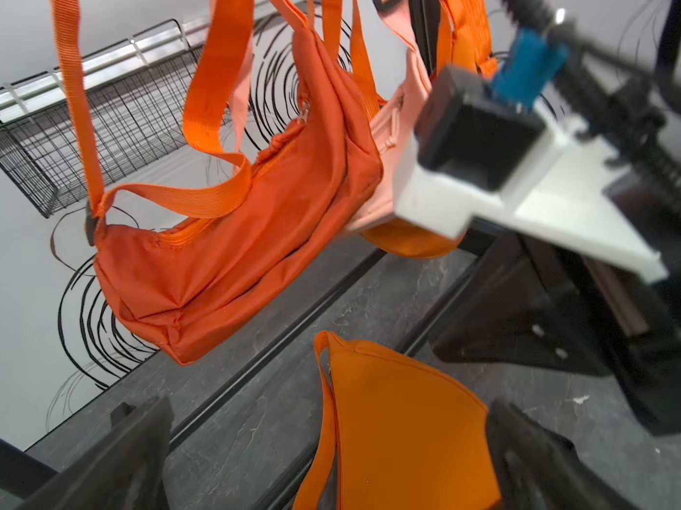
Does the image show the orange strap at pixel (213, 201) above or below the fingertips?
above
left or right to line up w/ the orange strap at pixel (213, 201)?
left
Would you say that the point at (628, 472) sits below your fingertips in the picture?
yes
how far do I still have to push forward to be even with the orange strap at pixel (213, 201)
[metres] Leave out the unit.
0.183
